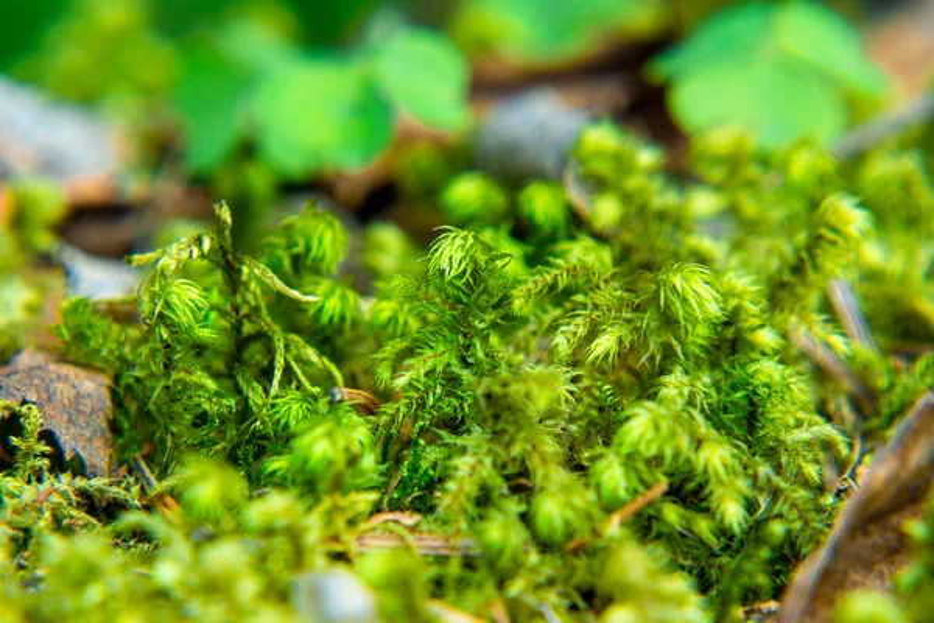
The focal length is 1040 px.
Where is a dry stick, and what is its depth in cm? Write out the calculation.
Pixel: (419, 544)
Endpoints: (354, 539), (478, 549)
Size in the image = sqrt((478 - 354)^2 + (549 - 539)^2) = 124 px
Physical size: about 1.4 cm
Depth = focal length * physical size / size in the image = 1040 * 1.4 / 124 = 11.7 cm
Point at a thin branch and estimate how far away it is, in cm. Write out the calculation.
Pixel: (836, 371)
Endpoints: (794, 334), (874, 408)
Size in the image = sqrt((874 - 794)^2 + (408 - 334)^2) = 109 px
Physical size: about 1.5 cm
Depth = focal length * physical size / size in the image = 1040 * 1.5 / 109 = 14.3 cm
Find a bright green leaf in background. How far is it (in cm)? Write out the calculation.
Pixel: (757, 108)
Endpoints: (670, 92), (846, 109)
Size in the image = sqrt((846 - 670)^2 + (109 - 92)^2) = 177 px
Physical size: about 3.2 cm
Depth = focal length * physical size / size in the image = 1040 * 3.2 / 177 = 18.8 cm
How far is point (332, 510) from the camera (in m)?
0.114
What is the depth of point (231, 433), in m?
0.127
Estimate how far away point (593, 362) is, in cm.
12.9
